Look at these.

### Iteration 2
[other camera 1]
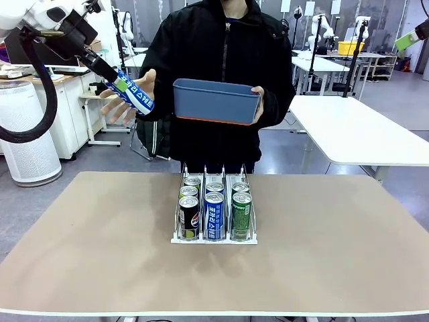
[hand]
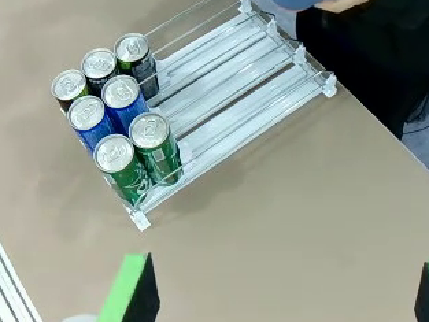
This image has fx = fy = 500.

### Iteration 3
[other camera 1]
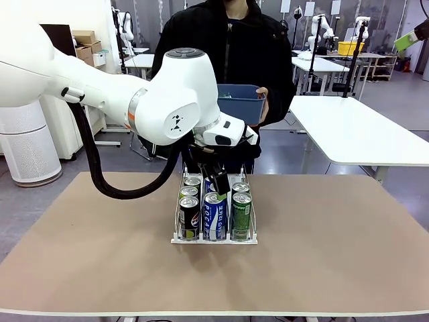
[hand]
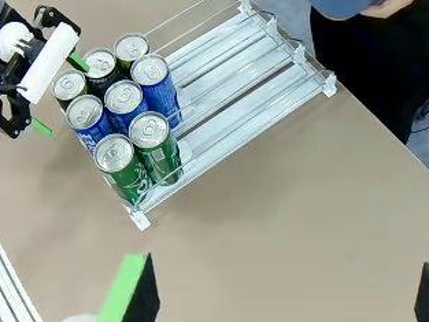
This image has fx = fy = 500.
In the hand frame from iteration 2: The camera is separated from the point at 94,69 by 688 millimetres.
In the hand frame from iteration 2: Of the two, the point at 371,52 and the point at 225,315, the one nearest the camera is the point at 225,315.
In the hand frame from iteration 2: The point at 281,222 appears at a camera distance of 695 millimetres.
